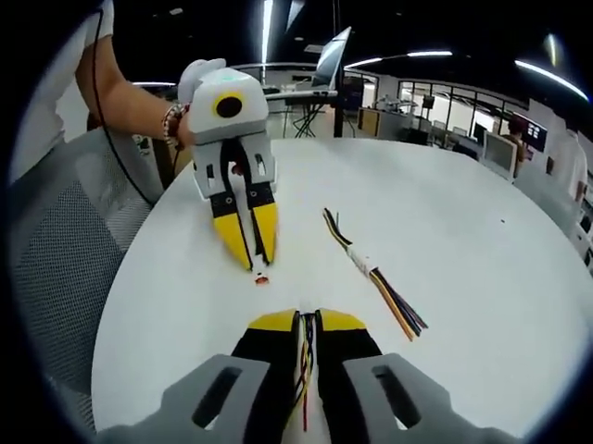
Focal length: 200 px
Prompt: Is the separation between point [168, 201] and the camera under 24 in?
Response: Yep

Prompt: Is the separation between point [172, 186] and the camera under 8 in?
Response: Nope

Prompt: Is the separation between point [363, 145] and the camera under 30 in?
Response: Yep

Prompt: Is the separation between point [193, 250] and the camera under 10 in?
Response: Yep

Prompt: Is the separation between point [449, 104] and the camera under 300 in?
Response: Yep

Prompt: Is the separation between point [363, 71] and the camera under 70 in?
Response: Nope

